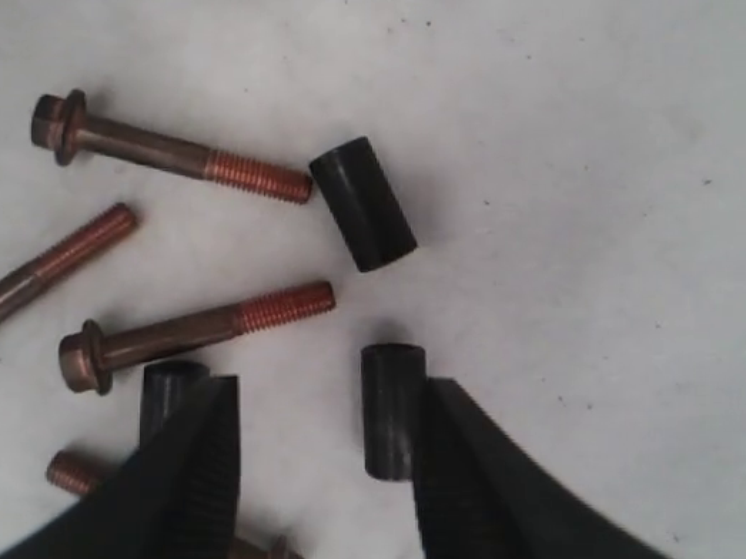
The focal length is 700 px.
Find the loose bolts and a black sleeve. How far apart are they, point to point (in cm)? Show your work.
Loose bolts: pixel (173, 159), depth ≈ 18.2 cm
Black sleeve: pixel (391, 407), depth ≈ 17.9 cm
Gap across the image ≈ 8.5 cm
Depth gap = 18.2 − 17.9 = 0.3 cm
Distance = √(gap across the image² + depth gap²) = √(8.5² + 0.3²) = 8.5 cm
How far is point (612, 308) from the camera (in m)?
0.200
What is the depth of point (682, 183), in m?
0.201
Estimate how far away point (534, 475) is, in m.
0.086
